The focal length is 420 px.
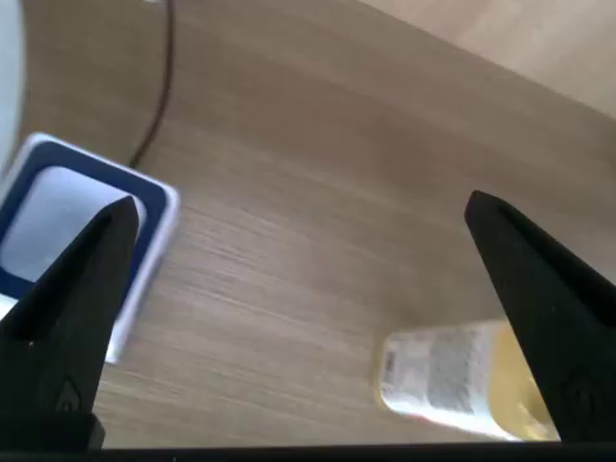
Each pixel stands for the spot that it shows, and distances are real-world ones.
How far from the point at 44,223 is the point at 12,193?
24mm

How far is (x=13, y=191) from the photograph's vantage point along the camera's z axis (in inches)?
8.80

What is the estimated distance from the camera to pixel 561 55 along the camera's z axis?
47.4cm

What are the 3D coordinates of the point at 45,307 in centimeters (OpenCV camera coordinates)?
(-5.1, 1.5, 7.6)

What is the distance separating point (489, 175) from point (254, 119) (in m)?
0.263

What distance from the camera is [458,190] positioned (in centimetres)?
44.6

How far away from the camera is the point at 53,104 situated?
310mm

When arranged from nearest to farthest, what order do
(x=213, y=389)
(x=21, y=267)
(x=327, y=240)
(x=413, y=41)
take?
(x=21, y=267), (x=213, y=389), (x=327, y=240), (x=413, y=41)

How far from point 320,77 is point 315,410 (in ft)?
1.000

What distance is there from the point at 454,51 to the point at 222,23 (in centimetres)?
26.5

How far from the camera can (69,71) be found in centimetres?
32.2

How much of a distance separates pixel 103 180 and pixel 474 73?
424 millimetres

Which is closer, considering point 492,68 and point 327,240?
point 327,240

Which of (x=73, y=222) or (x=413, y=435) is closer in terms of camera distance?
(x=73, y=222)

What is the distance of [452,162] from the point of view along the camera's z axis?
453 millimetres

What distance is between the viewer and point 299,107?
39.8 cm

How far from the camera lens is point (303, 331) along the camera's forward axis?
33.8 centimetres

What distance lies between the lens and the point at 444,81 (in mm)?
475

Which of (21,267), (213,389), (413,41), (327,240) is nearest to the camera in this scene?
(21,267)

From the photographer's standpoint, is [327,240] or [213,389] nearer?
[213,389]

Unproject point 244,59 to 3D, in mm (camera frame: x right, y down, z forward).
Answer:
(-61, -162, 390)

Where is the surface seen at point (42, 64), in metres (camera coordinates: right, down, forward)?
(-0.214, -0.134, 0.314)

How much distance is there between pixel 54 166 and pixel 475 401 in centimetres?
27.6
